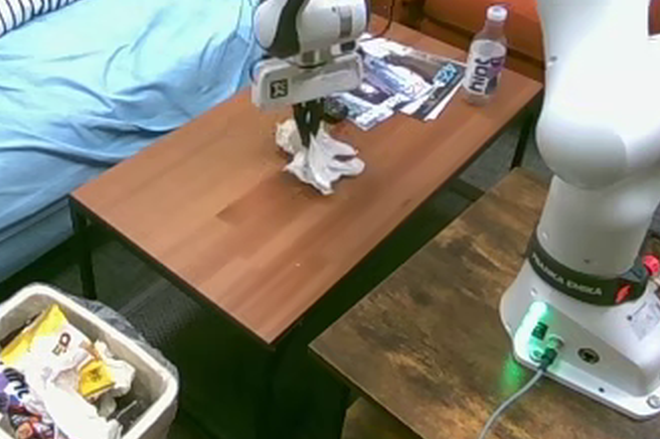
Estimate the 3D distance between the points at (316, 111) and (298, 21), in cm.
28.7
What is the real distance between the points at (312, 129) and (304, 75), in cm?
11.0
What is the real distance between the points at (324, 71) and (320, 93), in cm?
3.9
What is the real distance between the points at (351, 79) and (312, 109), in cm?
8.4
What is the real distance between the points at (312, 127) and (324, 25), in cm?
27.2
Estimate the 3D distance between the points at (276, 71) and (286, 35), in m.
0.171
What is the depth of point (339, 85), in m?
1.368
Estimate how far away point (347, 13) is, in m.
1.180
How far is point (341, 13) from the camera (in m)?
1.177
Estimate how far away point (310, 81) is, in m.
1.343
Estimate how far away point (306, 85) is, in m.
1.342
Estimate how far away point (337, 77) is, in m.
1.360
